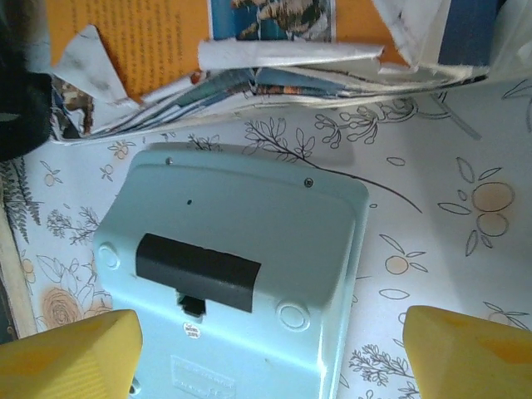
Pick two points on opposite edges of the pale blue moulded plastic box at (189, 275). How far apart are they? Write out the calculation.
Real size ≈ 11.3 cm
Opposite edges: (96, 266), (352, 293)
Size in the image = √((352 - 96)² + (293 - 266)²) = 257 px
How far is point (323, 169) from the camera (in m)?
0.14
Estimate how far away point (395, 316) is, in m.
0.13
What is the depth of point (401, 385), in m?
0.14
